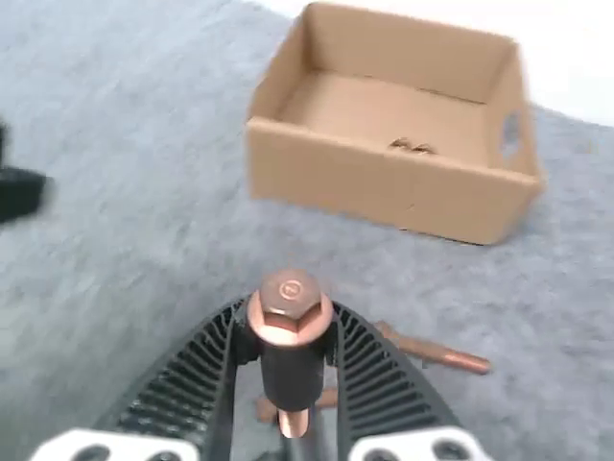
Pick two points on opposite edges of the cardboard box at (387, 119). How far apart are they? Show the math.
Real span ≈ 19.8 cm
Edge pixels: (254, 92), (534, 149)
Span in pixels = sqrt((534 - 254)^2 + (149 - 92)^2) = 286 px
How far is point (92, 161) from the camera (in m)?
0.330
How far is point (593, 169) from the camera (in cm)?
38.6
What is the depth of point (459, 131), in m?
0.398
